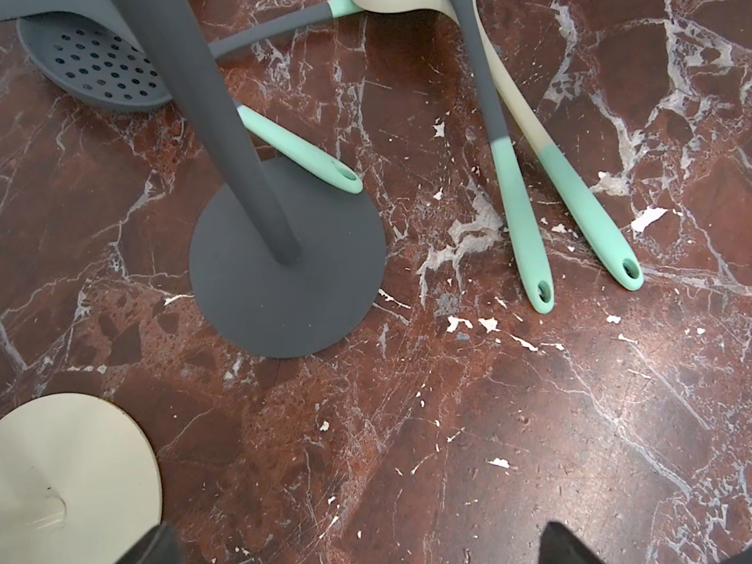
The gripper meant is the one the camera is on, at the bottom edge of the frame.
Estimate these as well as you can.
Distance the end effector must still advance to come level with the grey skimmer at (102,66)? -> 10.5 inches
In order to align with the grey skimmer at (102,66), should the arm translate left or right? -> left
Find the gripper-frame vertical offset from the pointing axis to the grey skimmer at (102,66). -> 3.8 inches up
